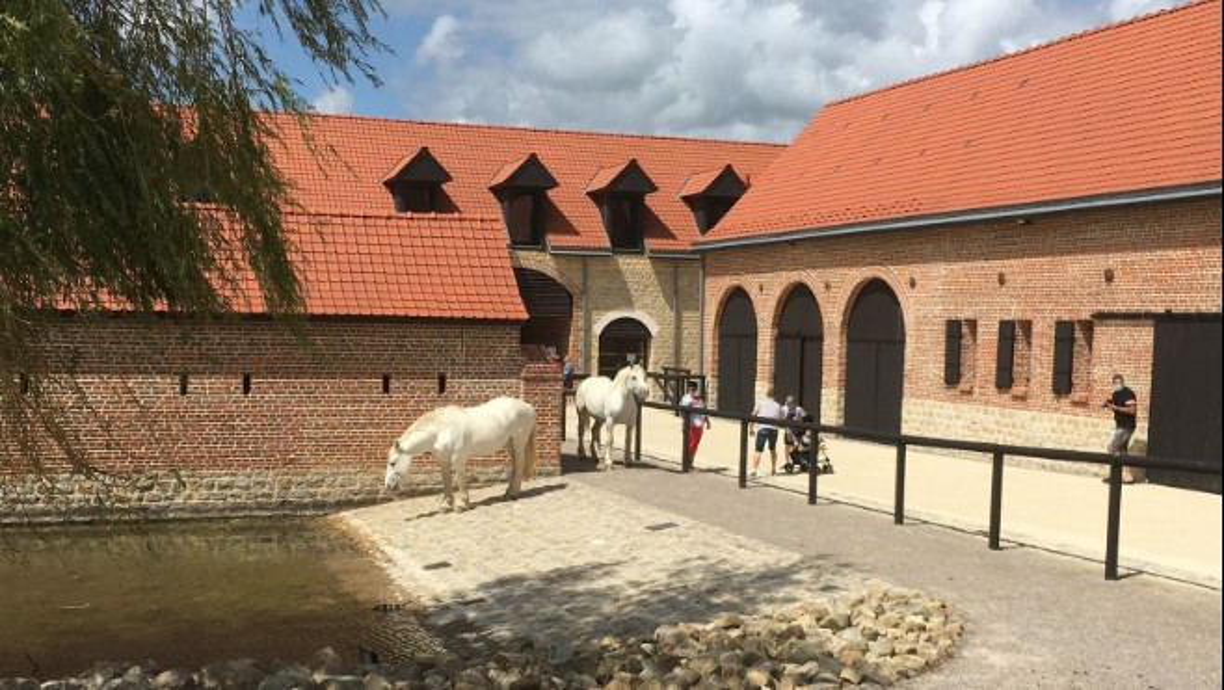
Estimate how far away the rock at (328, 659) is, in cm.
693.9
